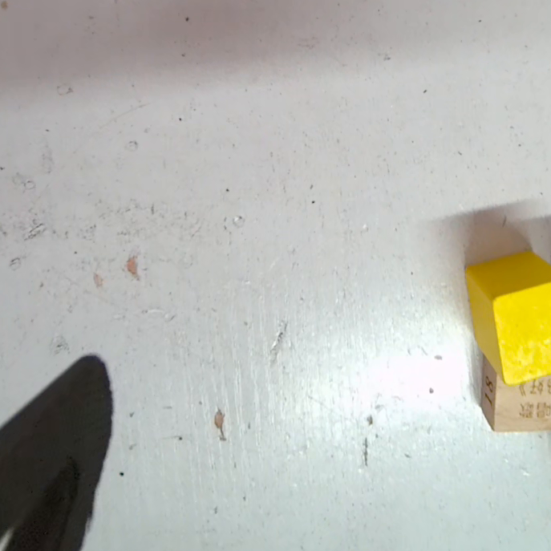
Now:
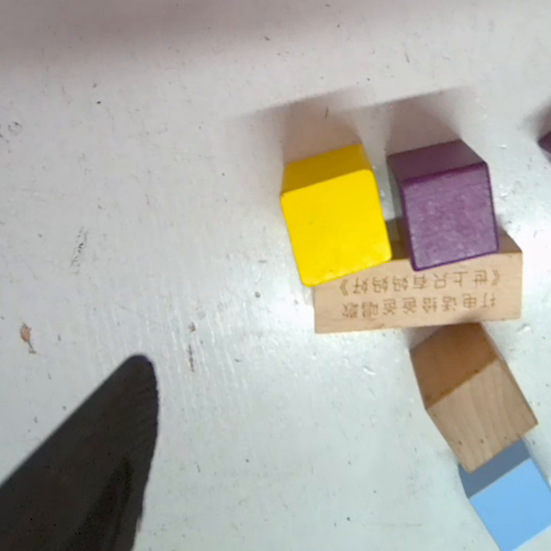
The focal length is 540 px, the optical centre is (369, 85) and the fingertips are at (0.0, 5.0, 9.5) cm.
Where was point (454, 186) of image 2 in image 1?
out of view
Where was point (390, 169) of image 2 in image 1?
out of view
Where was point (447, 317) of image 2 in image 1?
out of view
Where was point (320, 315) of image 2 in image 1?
[498, 414]
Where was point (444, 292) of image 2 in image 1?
out of view
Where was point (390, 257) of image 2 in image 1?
out of view
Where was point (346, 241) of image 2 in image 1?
[545, 344]
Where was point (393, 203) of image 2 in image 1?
out of view
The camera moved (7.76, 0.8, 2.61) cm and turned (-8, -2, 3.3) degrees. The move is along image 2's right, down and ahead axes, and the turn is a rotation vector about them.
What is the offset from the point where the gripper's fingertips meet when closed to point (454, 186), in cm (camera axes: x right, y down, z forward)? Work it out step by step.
Match in image 1: out of view, so can't triangulate
Depth: about 16.7 cm
Right of the camera: about 2.6 cm
Down from the camera: about 2.9 cm
From the fingertips = (right, down, depth) - fingertips = (2.6, 2.9, 16.7) - (0.0, 5.0, 9.5) = (2.6, -2.1, 7.2) cm
Between the fingers? no
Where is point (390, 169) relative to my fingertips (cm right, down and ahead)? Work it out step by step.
Match in image 1: out of view, so can't triangulate
Depth: about 18.1 cm
Right of the camera: about 0.7 cm
Down from the camera: about 2.6 cm
From the fingertips = (right, down, depth) - fingertips = (0.7, 2.6, 18.1) - (0.0, 5.0, 9.5) = (0.7, -2.4, 8.6) cm
Between the fingers? no
